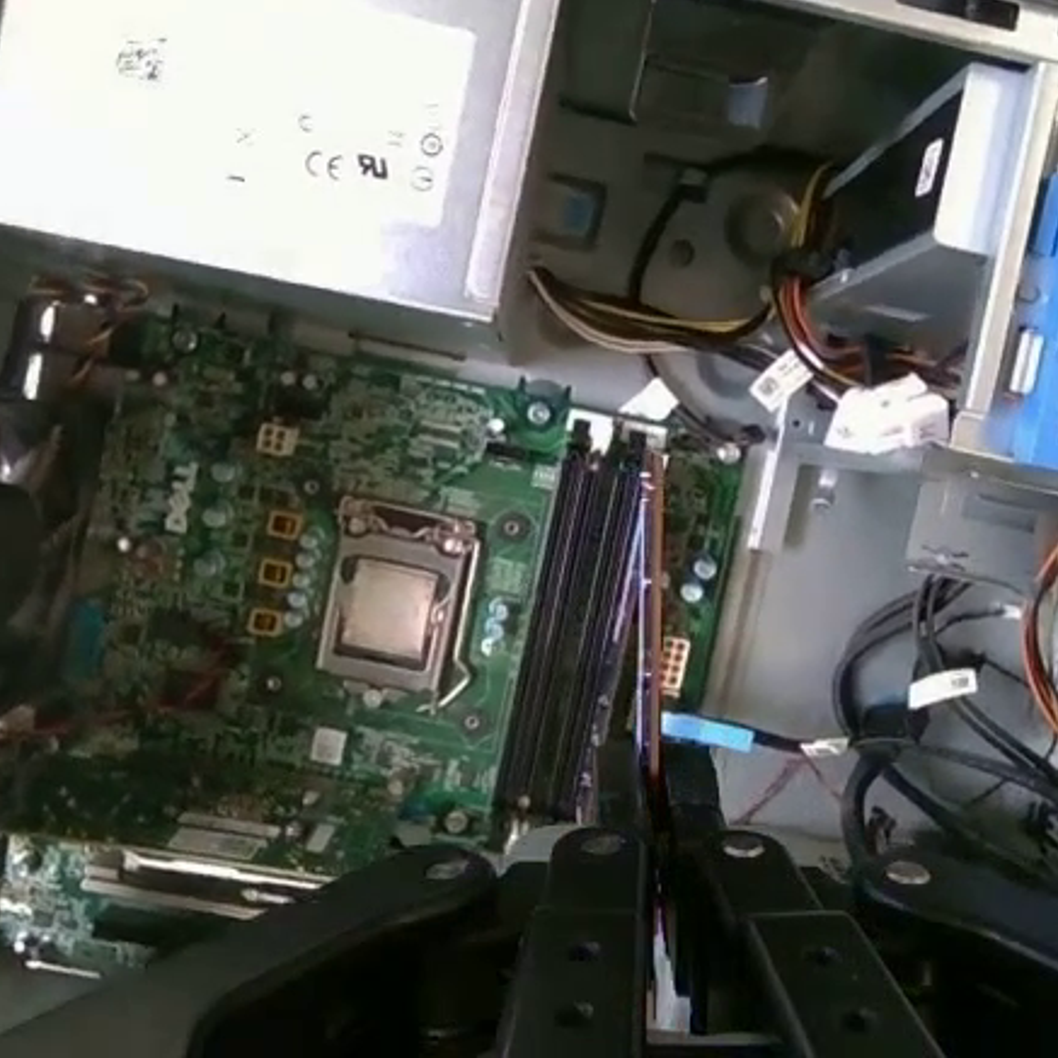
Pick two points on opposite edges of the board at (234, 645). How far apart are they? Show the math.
Physical size ≈ 17.5 cm
Endpoints: (194, 853), (293, 347)
Size in the image = √((293 - 194)² + (853 - 347)²) = 516 px
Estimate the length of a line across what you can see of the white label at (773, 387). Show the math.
Physical size ≈ 2.1 cm
Endpoints: (758, 402), (803, 362)
Size in the image = √((803 - 758)² + (402 - 362)²) = 60 px
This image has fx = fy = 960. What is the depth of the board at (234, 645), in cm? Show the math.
Depth = focal length · physical size / size in the image = 960 · 17.5 / 516 = 32.6 cm
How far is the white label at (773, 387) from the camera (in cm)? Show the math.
Depth = focal length · physical size / size in the image = 960 · 2.1 / 60 = 33.6 cm
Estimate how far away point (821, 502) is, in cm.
37.6
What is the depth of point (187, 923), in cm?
35.5
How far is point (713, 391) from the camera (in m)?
0.368
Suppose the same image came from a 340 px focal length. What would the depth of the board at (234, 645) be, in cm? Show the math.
Depth = focal length · physical size / size in the image = 340 · 17.5 / 516 = 11.5 cm
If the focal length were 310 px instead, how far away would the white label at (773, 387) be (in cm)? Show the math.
Depth = focal length · physical size / size in the image = 310 · 2.1 / 60 = 10.8 cm
